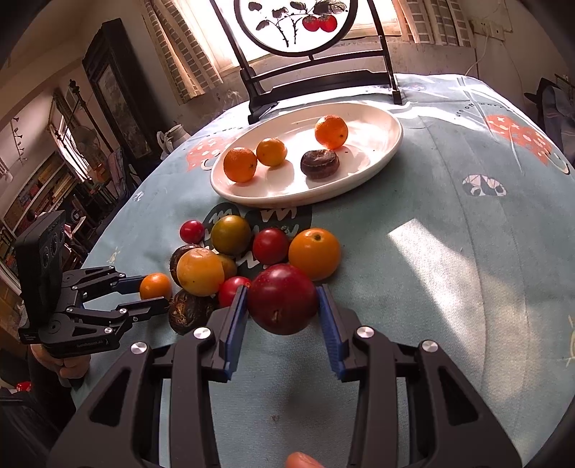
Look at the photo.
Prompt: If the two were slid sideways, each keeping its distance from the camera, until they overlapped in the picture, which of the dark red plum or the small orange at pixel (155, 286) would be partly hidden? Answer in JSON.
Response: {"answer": "the small orange"}

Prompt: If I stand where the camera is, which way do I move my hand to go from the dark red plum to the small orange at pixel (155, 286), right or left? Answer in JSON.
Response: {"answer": "left"}

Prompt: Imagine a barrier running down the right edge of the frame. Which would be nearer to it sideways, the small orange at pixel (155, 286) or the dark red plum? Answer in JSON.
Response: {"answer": "the dark red plum"}

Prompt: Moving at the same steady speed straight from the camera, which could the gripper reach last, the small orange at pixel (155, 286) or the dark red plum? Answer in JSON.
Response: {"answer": "the small orange"}

